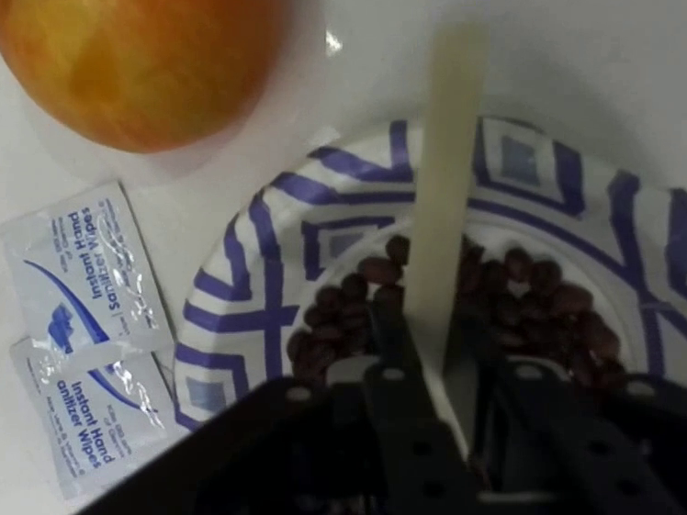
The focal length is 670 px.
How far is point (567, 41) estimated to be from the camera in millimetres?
187

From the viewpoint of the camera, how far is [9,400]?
9.27 inches

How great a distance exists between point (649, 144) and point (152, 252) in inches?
5.95

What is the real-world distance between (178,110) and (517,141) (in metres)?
0.081

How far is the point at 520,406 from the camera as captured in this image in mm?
119

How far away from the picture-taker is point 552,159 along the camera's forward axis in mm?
159

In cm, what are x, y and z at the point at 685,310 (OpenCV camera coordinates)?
(8.0, 1.3, 16.2)

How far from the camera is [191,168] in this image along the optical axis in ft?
0.692

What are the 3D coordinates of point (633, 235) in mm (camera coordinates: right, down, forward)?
(67, -5, 160)

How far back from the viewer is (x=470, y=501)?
87mm

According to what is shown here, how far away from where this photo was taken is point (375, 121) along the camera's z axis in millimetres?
199

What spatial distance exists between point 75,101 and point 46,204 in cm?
7.8

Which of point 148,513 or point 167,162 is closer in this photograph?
point 148,513

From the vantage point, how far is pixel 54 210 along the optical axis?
22.1 centimetres

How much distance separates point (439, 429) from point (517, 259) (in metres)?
0.081

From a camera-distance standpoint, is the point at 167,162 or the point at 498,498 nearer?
the point at 498,498

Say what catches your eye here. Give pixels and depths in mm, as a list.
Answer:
- pale spoon (451, 144): 151 mm
- red-yellow apple (134, 35): 145 mm

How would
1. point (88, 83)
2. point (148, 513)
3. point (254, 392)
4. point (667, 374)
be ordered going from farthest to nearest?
1. point (667, 374)
2. point (88, 83)
3. point (254, 392)
4. point (148, 513)
